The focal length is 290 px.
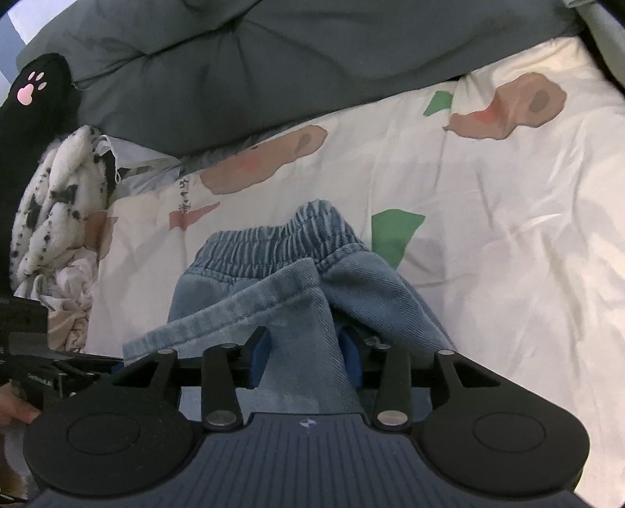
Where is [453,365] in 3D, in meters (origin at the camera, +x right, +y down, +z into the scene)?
(0.043, 0.030, 0.079)

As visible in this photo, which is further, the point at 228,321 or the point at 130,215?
the point at 130,215

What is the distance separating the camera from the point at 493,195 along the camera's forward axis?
20.0 centimetres

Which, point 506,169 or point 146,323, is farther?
point 146,323

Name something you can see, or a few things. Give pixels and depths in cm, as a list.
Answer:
- jeans (273, 281): 15.6 cm
- grey cushion (273, 67): 32.8 cm

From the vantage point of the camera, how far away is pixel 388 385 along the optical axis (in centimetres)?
7.1

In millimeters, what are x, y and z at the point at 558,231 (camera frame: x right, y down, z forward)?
(181, -28, 157)

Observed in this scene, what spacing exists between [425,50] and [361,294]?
0.30 meters

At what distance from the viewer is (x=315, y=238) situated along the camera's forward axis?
0.556ft

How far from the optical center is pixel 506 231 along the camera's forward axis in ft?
0.60

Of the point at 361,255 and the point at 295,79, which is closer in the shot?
the point at 361,255

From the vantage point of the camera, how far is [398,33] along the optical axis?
24.1 cm

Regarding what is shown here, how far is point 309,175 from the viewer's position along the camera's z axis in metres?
0.33

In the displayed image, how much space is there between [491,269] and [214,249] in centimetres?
20.6

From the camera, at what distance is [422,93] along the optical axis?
0.30 metres

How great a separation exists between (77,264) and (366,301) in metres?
0.50

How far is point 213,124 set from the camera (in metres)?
0.42

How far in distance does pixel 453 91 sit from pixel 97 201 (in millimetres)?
600
